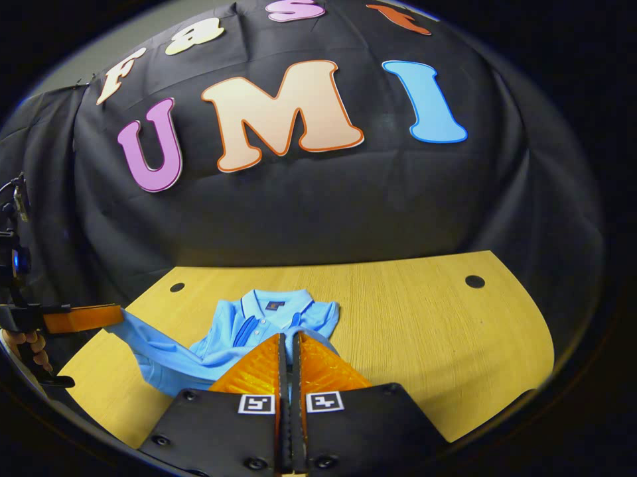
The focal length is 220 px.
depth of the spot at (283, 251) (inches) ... 22.7
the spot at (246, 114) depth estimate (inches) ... 15.8
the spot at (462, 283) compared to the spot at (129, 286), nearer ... spot at (462, 283)
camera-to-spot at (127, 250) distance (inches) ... 20.8
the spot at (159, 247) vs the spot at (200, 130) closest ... spot at (200, 130)
